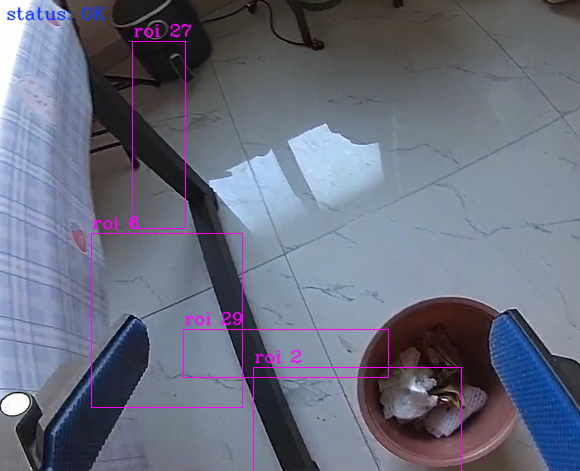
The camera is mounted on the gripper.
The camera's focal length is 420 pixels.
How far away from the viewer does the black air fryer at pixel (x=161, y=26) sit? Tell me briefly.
I'd say 42.6 in.
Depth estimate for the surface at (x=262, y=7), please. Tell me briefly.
About 51.5 in.
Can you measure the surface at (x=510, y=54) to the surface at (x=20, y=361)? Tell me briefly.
It comes to 49.4 in.
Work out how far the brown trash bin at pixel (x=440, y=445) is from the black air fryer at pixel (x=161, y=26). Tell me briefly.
I get 48.5 in.
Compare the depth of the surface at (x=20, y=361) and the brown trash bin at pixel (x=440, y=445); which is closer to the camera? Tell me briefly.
It's the surface at (x=20, y=361).
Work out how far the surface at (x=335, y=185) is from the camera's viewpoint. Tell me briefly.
Looks like 39.5 in.
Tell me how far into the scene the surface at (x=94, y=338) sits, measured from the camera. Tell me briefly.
Roughly 12.7 in from the viewpoint.
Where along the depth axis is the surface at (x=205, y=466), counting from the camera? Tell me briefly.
33.7 in.
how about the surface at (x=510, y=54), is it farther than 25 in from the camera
Yes.
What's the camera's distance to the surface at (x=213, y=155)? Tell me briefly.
About 44.5 in.
